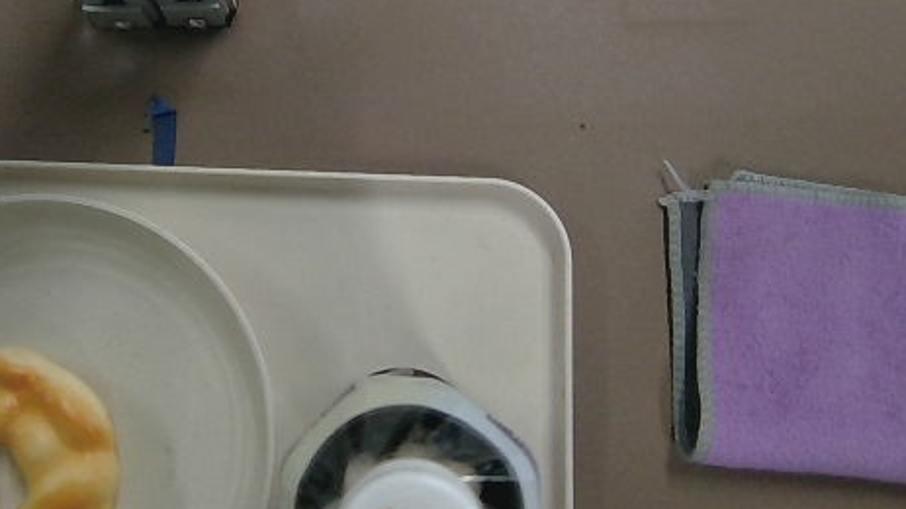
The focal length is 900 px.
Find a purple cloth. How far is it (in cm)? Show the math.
Pixel: (834, 331)
Edges: (824, 185), (824, 474)
Size in pixels = 474 - 185 = 289 px
Actual size ~ 11.7 cm
Depth = focal length * actual size / size in pixels = 900 * 11.7 / 289 = 36.4 cm
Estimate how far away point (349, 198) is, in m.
0.393
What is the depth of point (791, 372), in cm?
36.1
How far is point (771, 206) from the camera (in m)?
0.380
